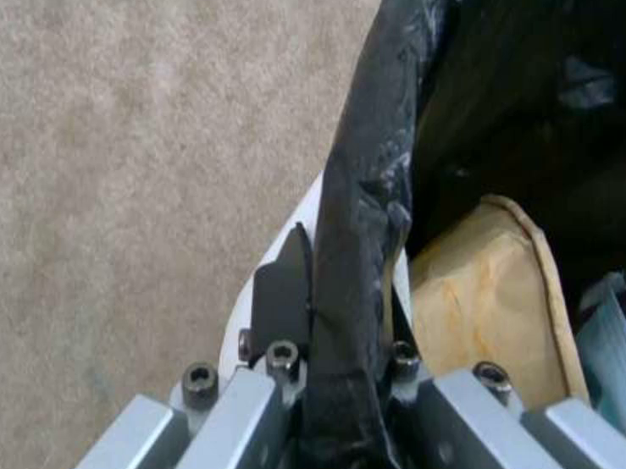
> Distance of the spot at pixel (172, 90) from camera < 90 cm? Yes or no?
yes
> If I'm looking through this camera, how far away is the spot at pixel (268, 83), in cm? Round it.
Somewhere near 61 cm.
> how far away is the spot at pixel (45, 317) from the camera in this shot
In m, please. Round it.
Somewhere near 0.40 m.
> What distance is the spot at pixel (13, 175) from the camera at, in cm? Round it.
Approximately 43 cm.
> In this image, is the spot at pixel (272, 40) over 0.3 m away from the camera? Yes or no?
yes
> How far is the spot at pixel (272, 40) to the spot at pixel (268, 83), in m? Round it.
Looks like 0.06 m.
